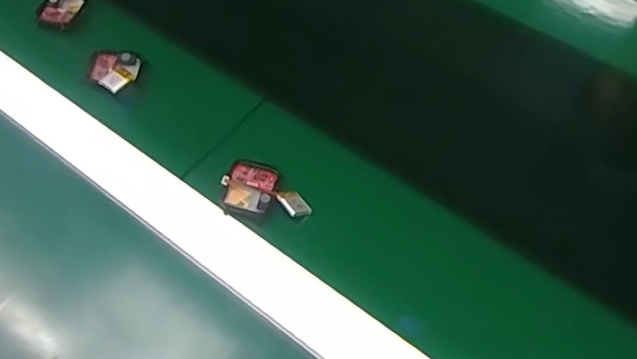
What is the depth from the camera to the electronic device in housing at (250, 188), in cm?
40.4
